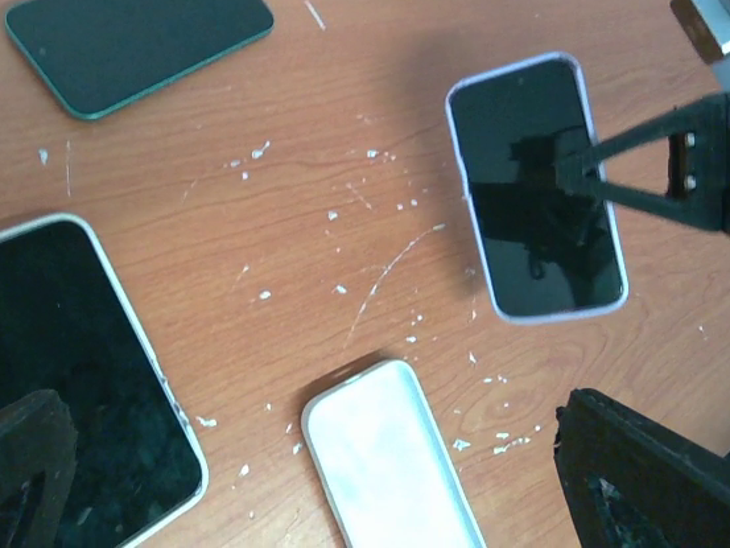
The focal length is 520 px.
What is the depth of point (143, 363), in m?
0.244
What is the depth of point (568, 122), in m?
0.291
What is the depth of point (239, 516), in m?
0.255
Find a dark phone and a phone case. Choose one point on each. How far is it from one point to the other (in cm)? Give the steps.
Dark phone: at (547, 240), depth: about 30.3 cm
Phone case: at (392, 487), depth: about 28.8 cm
Offset across the image: about 16.7 cm
Depth offset = 30.3 - 28.8 = 1.5 cm
Straight-line distance = sqrt(offset across the image^2 + depth offset^2) = sqrt(16.7^2 + 1.5^2) = 16.8 cm
